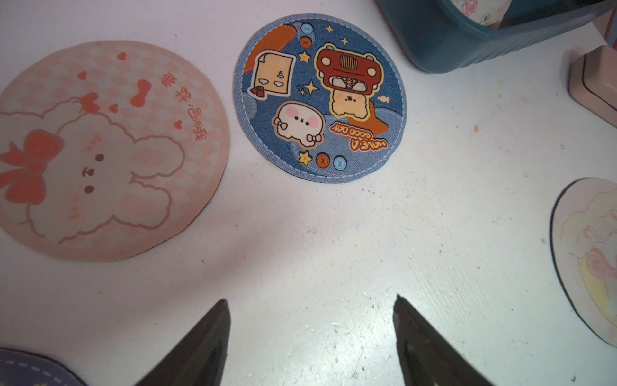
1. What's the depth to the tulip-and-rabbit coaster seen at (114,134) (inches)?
7.1 inches
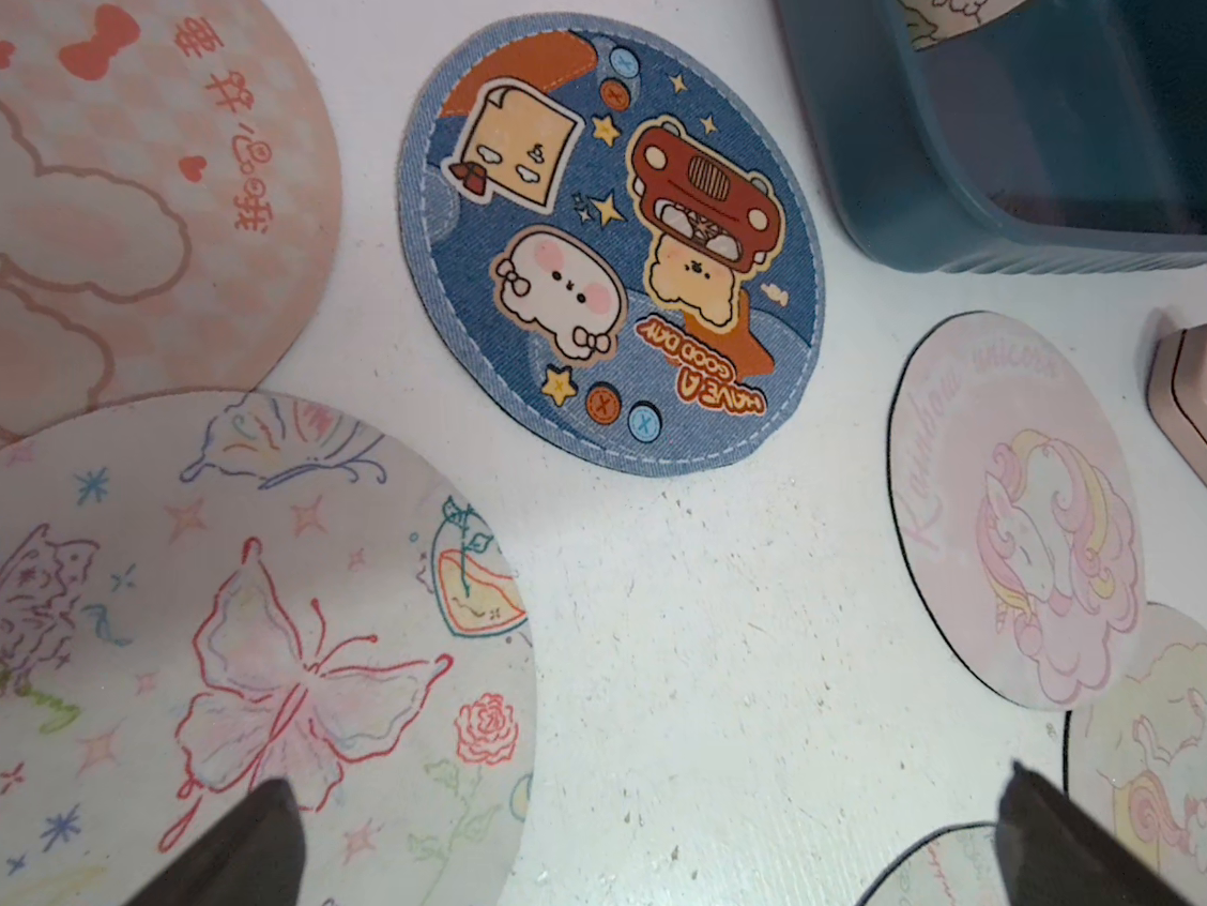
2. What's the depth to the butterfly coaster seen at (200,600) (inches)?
7.5 inches
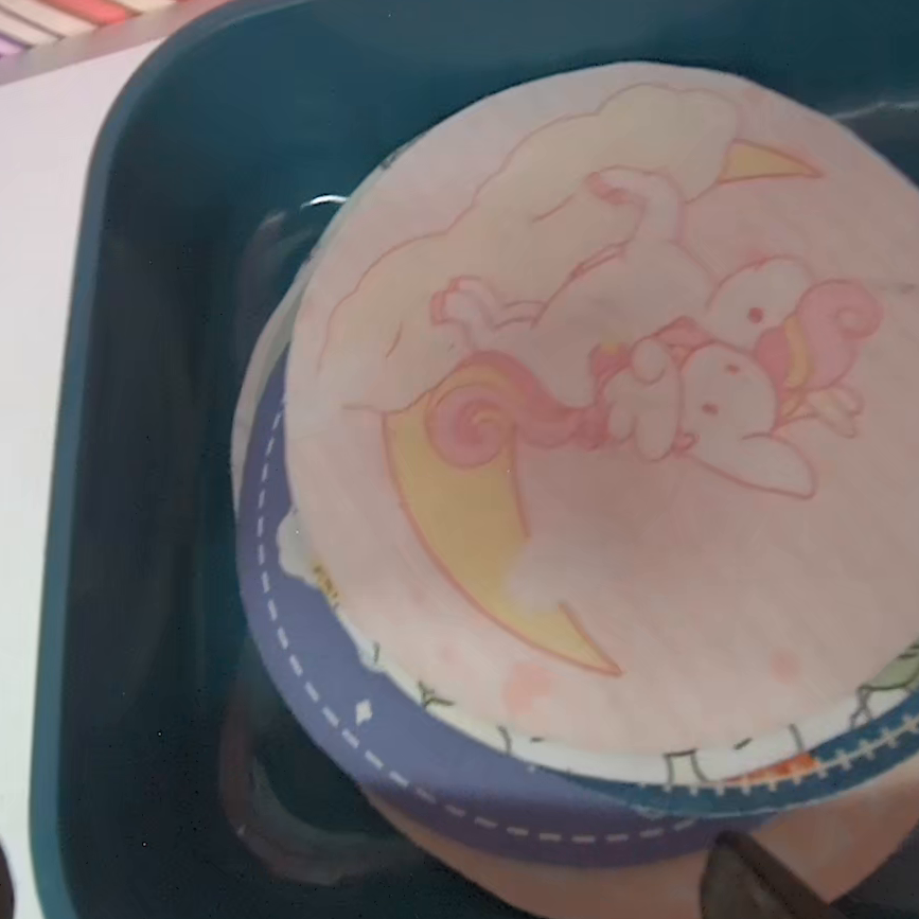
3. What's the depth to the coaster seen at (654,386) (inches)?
7.2 inches
